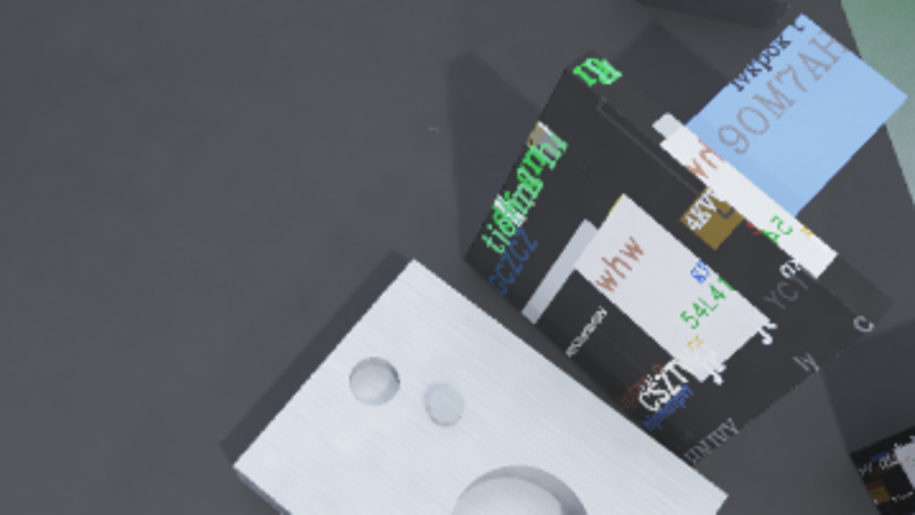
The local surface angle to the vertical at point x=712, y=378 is 16 degrees.
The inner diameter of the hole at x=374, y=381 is 0.02 m.
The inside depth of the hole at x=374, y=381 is 0.01 m.
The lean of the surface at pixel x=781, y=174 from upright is 90 degrees.
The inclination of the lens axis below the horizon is 66 degrees.
